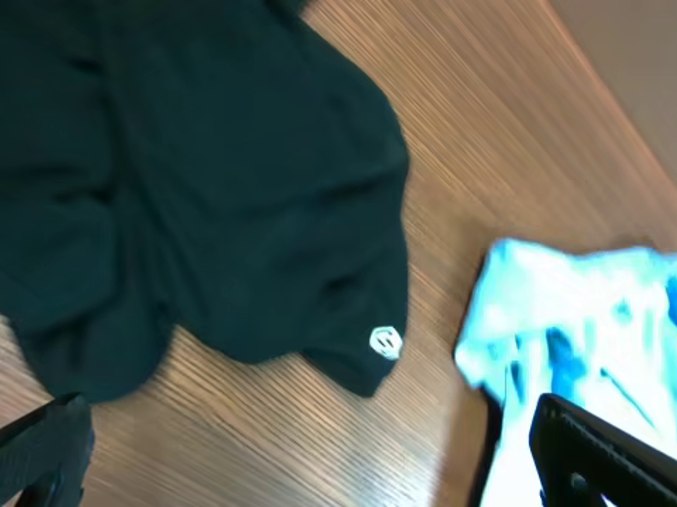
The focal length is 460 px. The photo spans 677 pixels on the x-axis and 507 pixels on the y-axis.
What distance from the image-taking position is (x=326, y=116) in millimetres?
217

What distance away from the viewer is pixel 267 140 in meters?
0.199

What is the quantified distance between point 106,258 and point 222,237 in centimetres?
4.6

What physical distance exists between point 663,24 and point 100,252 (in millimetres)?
387

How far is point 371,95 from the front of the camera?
249 mm

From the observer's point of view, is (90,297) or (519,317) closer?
(90,297)

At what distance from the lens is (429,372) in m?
0.281

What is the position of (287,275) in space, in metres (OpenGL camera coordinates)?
(-0.023, -0.010, -0.204)

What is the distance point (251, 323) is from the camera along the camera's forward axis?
7.63 inches

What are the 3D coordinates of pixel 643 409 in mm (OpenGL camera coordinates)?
(240, -123, -369)

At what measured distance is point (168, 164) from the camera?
178 mm

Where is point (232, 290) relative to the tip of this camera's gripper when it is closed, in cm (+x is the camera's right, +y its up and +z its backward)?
(-3.9, 1.8, -9.6)

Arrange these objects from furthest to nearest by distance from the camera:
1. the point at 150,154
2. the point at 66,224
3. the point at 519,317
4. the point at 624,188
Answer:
the point at 624,188 > the point at 519,317 > the point at 150,154 > the point at 66,224

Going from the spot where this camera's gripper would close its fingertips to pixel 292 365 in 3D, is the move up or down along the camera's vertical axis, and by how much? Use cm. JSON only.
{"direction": "down", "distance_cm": 2.5}

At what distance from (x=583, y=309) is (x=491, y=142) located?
0.432ft

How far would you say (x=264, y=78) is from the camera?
203 millimetres

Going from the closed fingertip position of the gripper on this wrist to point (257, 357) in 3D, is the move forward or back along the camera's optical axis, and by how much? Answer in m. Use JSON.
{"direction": "forward", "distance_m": 0.101}

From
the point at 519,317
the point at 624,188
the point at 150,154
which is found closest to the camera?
the point at 150,154

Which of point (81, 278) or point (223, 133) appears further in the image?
point (223, 133)

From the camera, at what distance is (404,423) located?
0.270 meters

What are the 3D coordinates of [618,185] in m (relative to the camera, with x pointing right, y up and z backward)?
(0.229, 0.056, -0.384)

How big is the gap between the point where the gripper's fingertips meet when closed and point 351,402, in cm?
16.7

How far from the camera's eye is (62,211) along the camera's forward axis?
150 mm

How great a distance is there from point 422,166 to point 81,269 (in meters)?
0.205

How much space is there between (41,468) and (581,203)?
0.379 meters

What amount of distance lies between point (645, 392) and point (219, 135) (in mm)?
379
